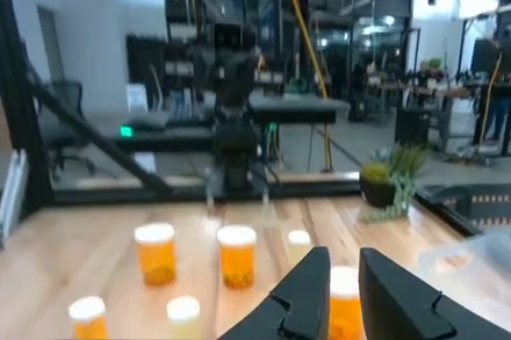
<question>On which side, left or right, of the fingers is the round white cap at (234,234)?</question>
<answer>left</answer>
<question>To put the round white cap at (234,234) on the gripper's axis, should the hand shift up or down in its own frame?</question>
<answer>down</answer>
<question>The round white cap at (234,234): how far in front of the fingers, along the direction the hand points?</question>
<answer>0.313 m</answer>
